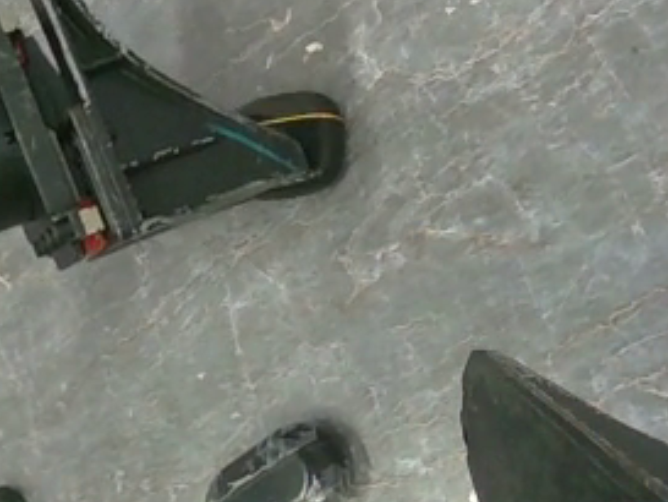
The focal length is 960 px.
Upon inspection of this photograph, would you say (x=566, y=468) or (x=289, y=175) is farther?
(x=289, y=175)

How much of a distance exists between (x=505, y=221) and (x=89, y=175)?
15.8 centimetres

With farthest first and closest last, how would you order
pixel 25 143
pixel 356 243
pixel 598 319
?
pixel 356 243
pixel 598 319
pixel 25 143

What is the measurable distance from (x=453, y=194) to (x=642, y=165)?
2.77 inches

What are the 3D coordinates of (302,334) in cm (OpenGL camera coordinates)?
(-1.4, -3.5, -40.9)

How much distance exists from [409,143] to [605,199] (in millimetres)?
82

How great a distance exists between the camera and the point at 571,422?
116mm

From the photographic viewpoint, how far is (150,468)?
1.433ft

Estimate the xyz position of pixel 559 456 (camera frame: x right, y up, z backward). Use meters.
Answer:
(0.025, -0.023, -0.112)

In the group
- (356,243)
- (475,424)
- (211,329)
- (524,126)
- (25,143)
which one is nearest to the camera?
(475,424)

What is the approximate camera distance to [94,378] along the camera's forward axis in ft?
1.514

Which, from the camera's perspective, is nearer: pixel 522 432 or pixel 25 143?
pixel 522 432

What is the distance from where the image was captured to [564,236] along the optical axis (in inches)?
14.32

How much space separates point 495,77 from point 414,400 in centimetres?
13.1

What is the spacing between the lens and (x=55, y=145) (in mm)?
321

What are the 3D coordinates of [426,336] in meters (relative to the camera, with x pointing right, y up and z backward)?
(0.035, -0.033, -0.383)

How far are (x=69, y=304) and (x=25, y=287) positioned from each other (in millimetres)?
34

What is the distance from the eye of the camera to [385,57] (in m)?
0.412

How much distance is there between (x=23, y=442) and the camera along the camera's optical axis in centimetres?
47.7

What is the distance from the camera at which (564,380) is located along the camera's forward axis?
355 mm

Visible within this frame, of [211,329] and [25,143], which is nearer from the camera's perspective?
[25,143]

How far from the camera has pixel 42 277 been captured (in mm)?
490

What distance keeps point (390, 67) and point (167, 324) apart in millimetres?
155
